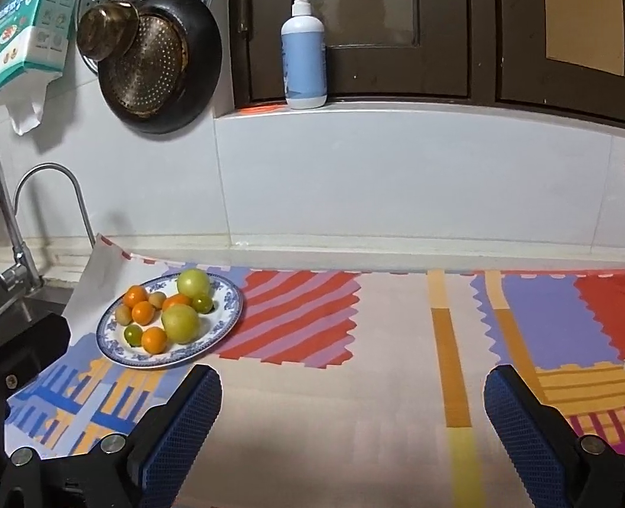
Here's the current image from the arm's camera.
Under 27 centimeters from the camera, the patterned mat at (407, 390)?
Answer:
No.
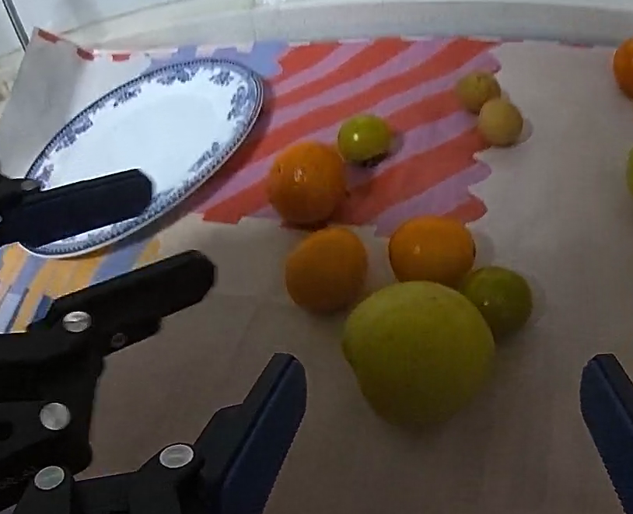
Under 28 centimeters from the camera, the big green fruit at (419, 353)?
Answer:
Yes.
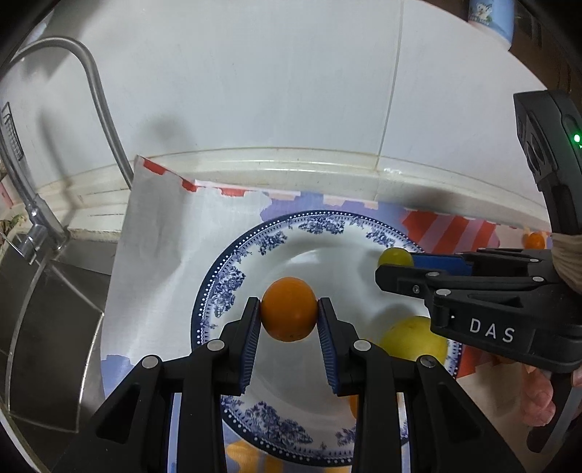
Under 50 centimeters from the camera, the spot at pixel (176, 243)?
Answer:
Yes.
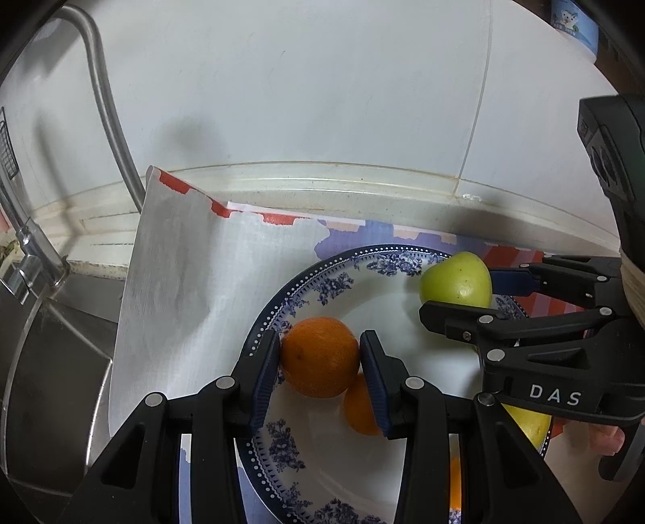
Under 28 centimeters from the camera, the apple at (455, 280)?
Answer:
Yes.
